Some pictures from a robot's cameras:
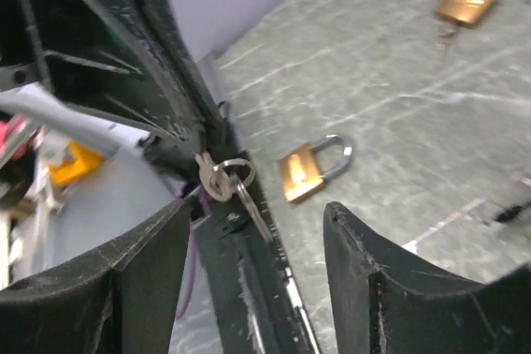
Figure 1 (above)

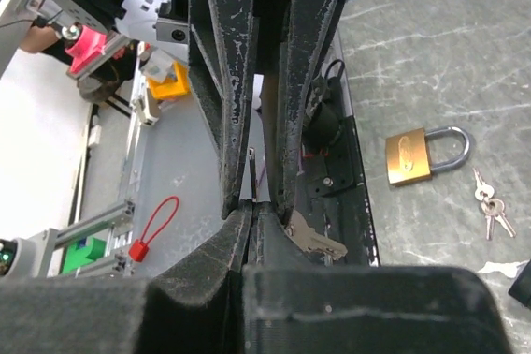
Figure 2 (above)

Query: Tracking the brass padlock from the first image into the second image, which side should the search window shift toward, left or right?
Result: right
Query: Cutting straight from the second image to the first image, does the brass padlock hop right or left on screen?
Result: left
